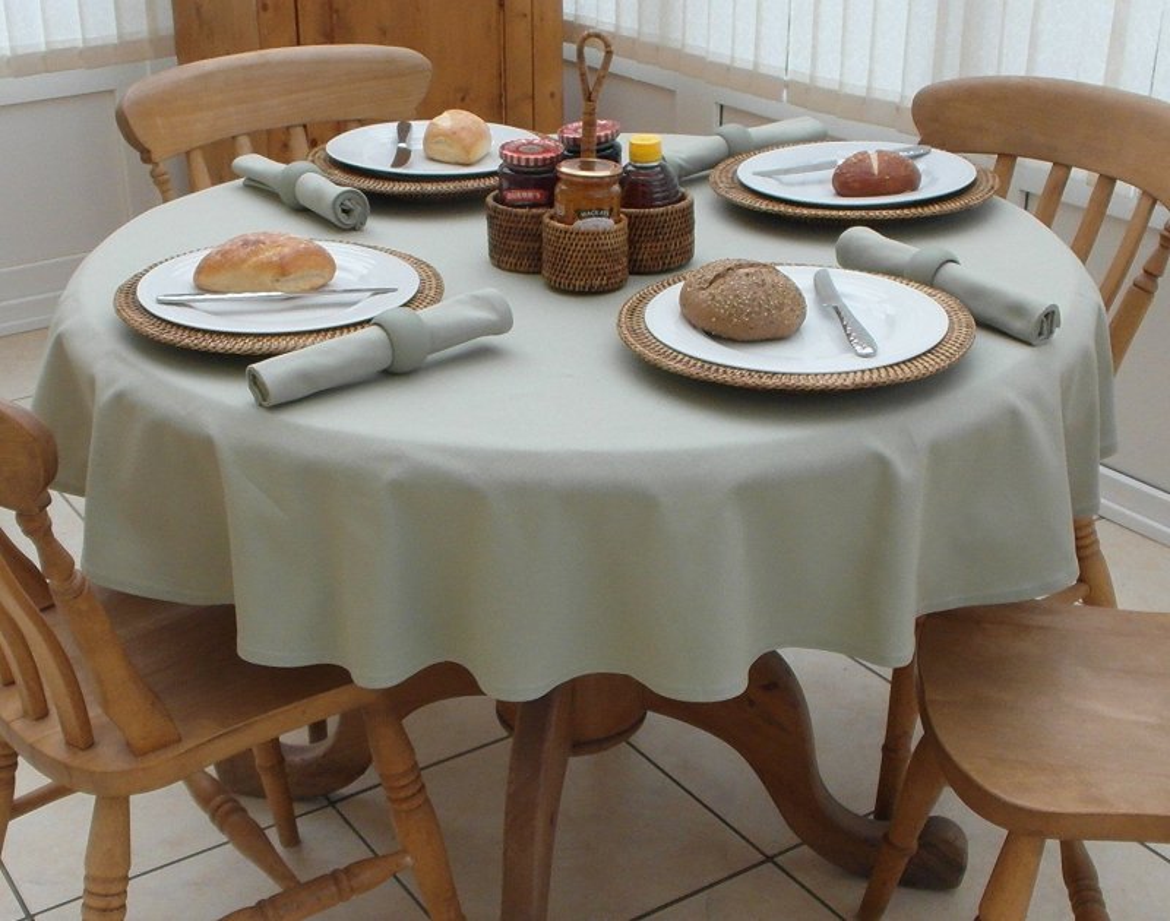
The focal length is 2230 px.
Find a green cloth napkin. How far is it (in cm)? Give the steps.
Location: (380, 347)
Edge pixels: (249, 388), (509, 306)
Span in the image = sqrt((509 - 249)^2 + (388 - 306)^2) = 273 px
Real span: about 23.9 cm
Distance = focal length * real span / span in the image = 2230 * 23.9 / 273 = 195.2 cm
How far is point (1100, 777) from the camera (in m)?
1.955
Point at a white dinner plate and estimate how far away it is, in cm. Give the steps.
Location: (821, 328)
Edge pixels: (654, 336), (946, 319)
Span in the image = sqrt((946 - 654)^2 + (336 - 319)^2) = 292 px
Real span: about 26.3 cm
Distance = focal length * real span / span in the image = 2230 * 26.3 / 292 = 200.9 cm
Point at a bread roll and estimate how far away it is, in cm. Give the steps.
Location: (265, 265)
Edge pixels: (195, 268), (334, 262)
Span in the image = sqrt((334 - 195)^2 + (268 - 262)^2) = 139 px
Real span: about 13.1 cm
Distance = focal length * real span / span in the image = 2230 * 13.1 / 139 = 210.2 cm
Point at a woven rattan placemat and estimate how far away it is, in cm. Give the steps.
Location: (790, 380)
Edge pixels: (623, 339), (965, 351)
Span in the image = sqrt((965 - 623)^2 + (351 - 339)^2) = 342 px
Real span: about 29.7 cm
Distance = focal length * real span / span in the image = 2230 * 29.7 / 342 = 193.7 cm
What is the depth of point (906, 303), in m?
2.062
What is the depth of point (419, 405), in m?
1.912
